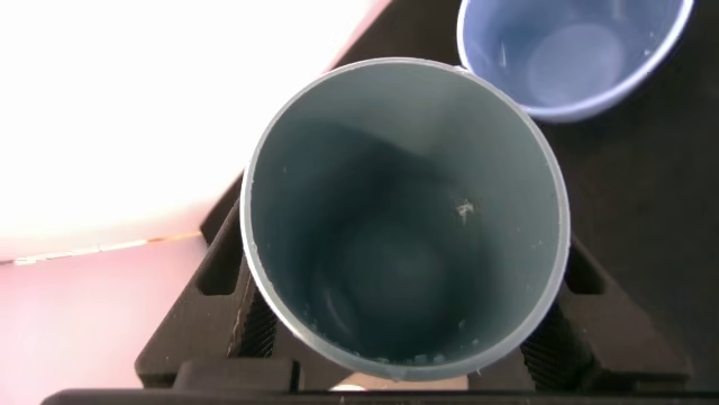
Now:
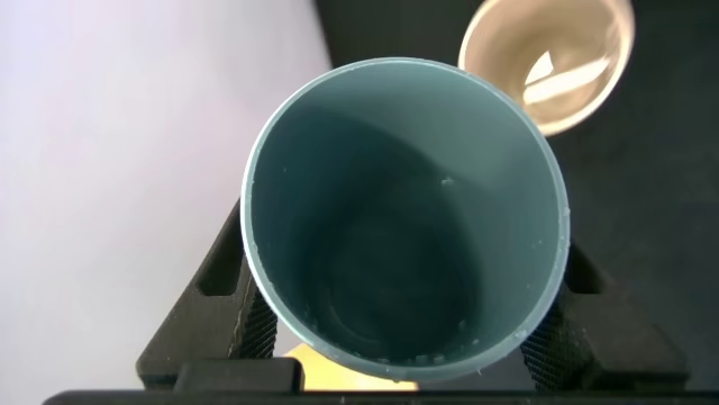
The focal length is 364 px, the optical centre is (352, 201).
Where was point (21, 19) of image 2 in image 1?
out of view
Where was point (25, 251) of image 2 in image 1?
out of view
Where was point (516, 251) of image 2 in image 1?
on the gripper
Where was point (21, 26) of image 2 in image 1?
out of view
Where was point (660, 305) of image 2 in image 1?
out of view
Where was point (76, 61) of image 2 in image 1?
out of view
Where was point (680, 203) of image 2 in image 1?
out of view
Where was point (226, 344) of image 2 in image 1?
on the gripper
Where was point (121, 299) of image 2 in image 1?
out of view
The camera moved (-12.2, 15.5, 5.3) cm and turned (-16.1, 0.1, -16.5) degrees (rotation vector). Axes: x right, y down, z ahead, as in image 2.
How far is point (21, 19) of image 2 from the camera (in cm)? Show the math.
Same point in image 1: out of view, so can't triangulate
Estimated depth ≈ 31.7 cm
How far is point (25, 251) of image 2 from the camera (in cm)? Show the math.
Same point in image 1: out of view, so can't triangulate
Estimated depth ≈ 34.1 cm
